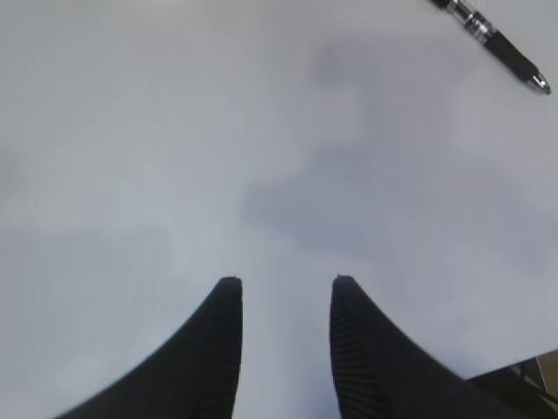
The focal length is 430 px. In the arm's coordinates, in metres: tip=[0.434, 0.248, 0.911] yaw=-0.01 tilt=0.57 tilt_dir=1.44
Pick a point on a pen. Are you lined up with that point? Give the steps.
Pen: at (477, 25)
Where the gripper would land: (266, 294)
Offset right in the picture ≈ 0.135 m
Offset up in the picture ≈ 0.175 m
Picture right, in the arm's axes = (cos(yaw), sin(yaw)) = (cos(-0.01), sin(-0.01)) = (1.000, -0.010)
Picture up, in the arm's axes = (-sin(yaw), cos(yaw)) = (0.010, 1.000)
Move = offset right * picture right + offset up * picture up = 0.135 * (1.000, -0.010) + 0.175 * (0.010, 1.000) = (0.137, 0.174) m
Target = tip + move = (0.434, 0.248) + (0.137, 0.174) = (0.571, 0.422) m
Distance to move = sqrt(0.137^2 + 0.174^2) = 0.221 m
Lined up (within 0.02 m)? 0.221 >= 0.02, so no
